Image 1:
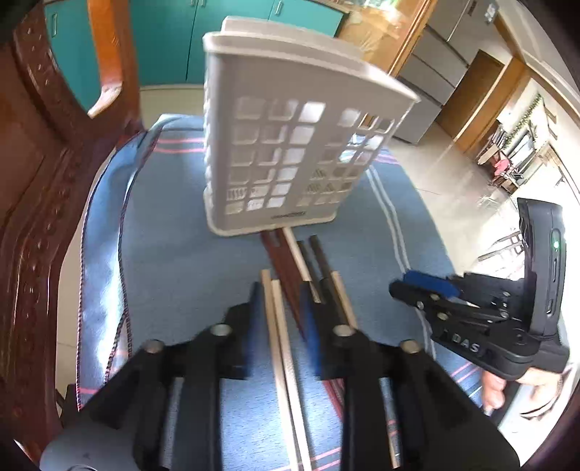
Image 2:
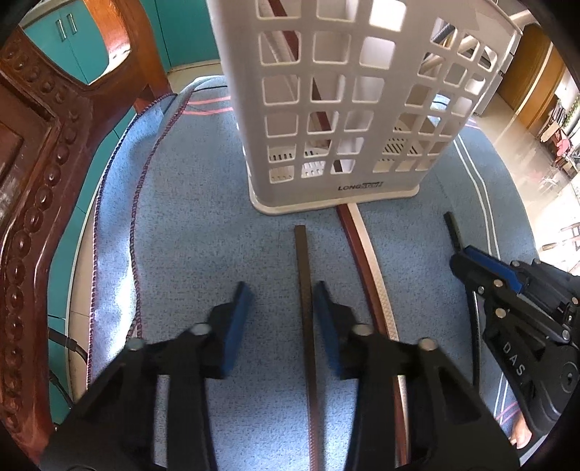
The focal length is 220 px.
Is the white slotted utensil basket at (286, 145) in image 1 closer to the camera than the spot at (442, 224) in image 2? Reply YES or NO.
YES
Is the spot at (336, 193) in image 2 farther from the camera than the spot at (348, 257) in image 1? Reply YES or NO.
NO
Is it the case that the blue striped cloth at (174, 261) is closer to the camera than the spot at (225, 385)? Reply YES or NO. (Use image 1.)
NO
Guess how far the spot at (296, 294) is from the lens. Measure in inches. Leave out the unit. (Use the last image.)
5.0
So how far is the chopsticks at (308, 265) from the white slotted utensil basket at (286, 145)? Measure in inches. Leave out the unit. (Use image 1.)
4.2
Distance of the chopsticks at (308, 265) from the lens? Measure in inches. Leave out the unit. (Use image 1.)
7.4
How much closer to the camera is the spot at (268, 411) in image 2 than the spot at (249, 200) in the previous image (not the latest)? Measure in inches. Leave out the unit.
2.0
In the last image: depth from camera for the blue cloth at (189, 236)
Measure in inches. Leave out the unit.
5.4
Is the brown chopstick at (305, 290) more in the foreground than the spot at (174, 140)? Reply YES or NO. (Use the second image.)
YES
